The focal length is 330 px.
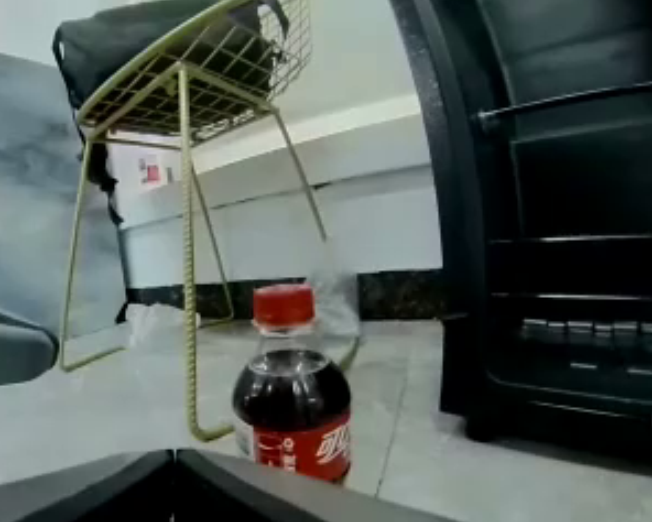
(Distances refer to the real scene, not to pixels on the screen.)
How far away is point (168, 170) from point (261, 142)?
0.947ft

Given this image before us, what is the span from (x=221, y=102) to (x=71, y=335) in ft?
2.205

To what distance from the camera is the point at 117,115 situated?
1.350ft

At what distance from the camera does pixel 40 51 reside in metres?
0.996

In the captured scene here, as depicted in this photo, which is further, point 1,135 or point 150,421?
point 1,135

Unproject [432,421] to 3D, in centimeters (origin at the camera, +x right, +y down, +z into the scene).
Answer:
(11.2, 15.0, 32.6)

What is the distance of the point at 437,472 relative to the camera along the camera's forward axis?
25.0 cm

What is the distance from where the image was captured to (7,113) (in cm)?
51.1

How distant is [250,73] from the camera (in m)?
0.475

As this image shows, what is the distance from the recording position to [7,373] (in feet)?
0.301

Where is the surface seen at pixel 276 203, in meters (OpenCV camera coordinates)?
(-0.105, -0.129, 0.753)

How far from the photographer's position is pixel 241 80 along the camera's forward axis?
47.7 centimetres

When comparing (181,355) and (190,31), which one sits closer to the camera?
(190,31)

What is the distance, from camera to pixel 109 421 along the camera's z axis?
0.964 ft

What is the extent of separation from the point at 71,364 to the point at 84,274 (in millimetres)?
359

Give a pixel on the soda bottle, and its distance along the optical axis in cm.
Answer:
(294, 390), 14.5 cm

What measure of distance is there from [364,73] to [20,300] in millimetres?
1069

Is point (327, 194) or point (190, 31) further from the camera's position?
point (327, 194)
